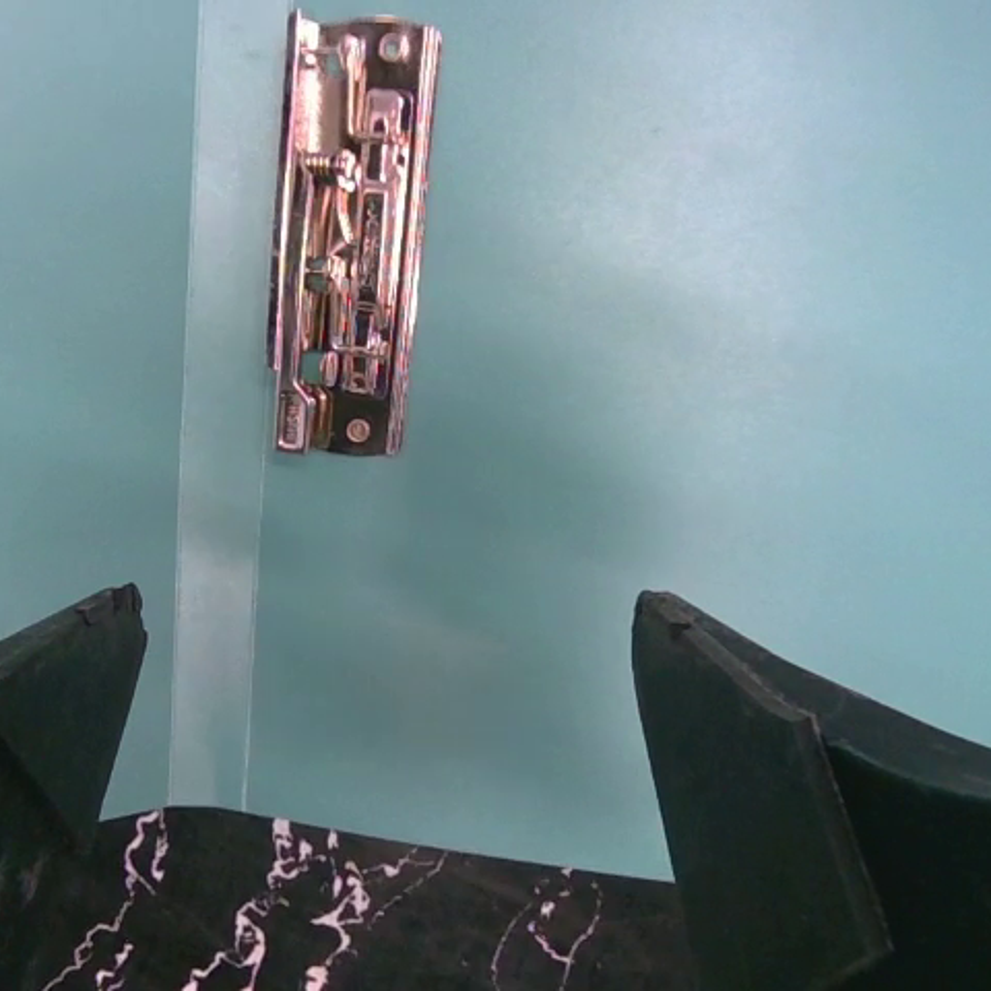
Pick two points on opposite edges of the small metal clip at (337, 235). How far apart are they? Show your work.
Physical size ≈ 3.5 cm
Endpoints: (274, 231), (420, 241)
Apparent size = √((420 − 274)² + (241 − 231)²) = 146 px
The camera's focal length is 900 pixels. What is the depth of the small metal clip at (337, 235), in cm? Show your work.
Distance = focal length × physical size / apparent size = 900 × 3.5 / 146 = 21.6 cm
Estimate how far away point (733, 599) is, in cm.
22.4
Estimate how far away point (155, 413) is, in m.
0.224
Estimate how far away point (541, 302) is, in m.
0.212
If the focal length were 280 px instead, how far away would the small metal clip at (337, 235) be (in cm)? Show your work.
Distance = focal length × physical size / apparent size = 280 × 3.5 / 146 = 6.7 cm
